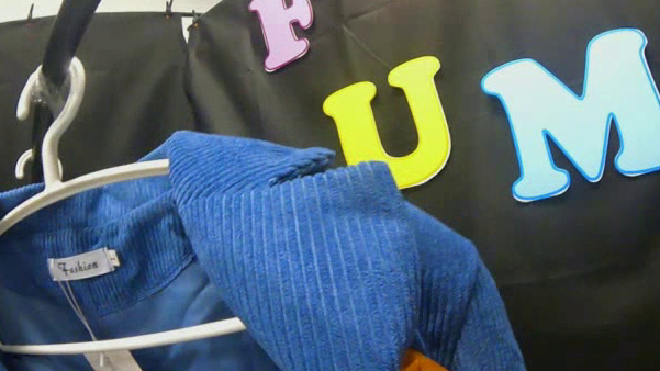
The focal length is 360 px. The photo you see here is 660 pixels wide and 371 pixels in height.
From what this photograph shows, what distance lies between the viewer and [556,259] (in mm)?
566

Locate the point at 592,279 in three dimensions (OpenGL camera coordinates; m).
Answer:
(0.500, -0.212, -0.525)

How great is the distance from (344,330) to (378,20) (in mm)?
848

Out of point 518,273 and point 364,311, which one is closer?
point 364,311

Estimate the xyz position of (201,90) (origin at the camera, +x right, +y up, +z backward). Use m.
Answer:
(-0.453, 0.367, -1.135)

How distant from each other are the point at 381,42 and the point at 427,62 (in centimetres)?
14.4

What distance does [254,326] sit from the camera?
10.2 centimetres

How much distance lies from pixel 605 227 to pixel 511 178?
8.70 inches

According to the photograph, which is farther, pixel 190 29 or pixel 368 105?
pixel 190 29

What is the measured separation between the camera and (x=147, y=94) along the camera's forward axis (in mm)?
1099

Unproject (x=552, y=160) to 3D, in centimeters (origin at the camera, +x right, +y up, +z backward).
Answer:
(40.8, 5.2, -55.9)

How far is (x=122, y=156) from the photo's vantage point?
1.038 metres

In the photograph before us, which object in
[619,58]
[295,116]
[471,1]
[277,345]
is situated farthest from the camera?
[295,116]

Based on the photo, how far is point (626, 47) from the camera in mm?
433

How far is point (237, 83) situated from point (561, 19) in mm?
916

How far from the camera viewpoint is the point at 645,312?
1.481ft

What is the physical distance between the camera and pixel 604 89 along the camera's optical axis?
47.8 centimetres

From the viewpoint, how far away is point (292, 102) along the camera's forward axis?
0.955m

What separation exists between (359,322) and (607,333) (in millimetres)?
750

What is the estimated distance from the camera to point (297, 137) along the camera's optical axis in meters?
0.962

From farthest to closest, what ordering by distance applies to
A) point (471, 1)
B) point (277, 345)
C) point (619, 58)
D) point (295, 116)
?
1. point (295, 116)
2. point (471, 1)
3. point (619, 58)
4. point (277, 345)

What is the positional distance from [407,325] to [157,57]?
1356mm
